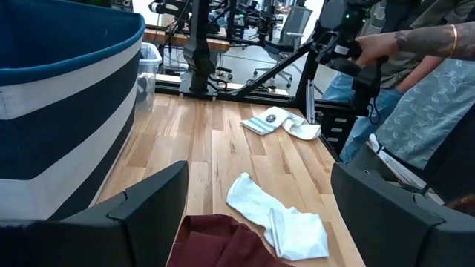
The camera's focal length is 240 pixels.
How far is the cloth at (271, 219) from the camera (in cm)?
41.4
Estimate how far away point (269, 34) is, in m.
2.270
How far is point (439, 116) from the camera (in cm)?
225.4
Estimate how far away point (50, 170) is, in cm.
24.4
